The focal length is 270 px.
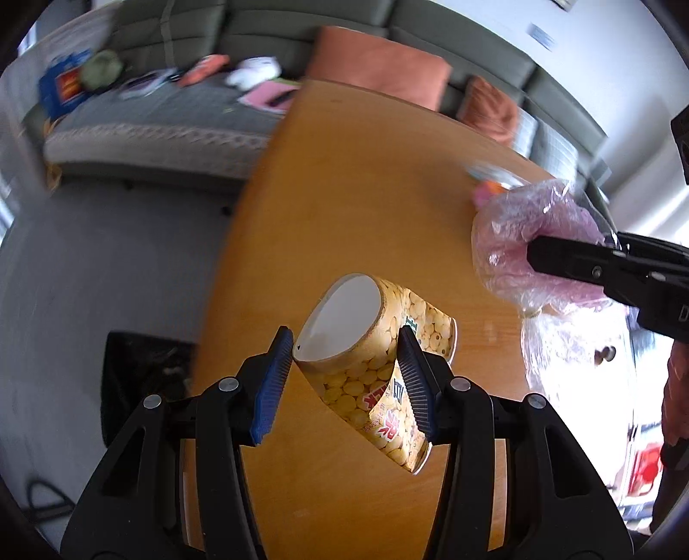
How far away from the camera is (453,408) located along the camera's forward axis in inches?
2.63

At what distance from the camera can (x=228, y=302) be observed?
189 mm

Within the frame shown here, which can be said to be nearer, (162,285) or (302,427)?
(302,427)

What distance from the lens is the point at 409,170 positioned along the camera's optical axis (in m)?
0.323

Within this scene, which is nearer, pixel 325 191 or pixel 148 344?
pixel 325 191

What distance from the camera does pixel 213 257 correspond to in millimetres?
904

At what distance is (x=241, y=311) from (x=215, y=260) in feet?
2.696

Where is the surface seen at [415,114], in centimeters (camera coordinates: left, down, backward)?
(-12.7, -29.7, -41.6)

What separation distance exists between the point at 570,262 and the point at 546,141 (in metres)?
1.370

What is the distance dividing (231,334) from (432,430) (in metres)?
0.160

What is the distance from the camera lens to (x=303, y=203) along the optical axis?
0.822 ft

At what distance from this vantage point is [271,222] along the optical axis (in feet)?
0.761

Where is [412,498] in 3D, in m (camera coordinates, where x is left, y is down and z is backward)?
(-0.052, 0.176, -0.151)

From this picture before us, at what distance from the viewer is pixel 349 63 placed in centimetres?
77.6

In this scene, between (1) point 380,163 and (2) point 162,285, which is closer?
(1) point 380,163

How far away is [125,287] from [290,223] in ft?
3.089

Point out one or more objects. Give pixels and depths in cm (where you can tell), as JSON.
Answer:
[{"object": "grey floor", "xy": [108, 267]}, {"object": "paper cup", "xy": [370, 366], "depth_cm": 9.4}, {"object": "dark bin", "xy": [142, 379], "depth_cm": 60.2}, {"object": "round wooden table", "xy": [345, 207], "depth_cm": 26.2}]

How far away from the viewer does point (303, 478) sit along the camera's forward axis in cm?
14.4
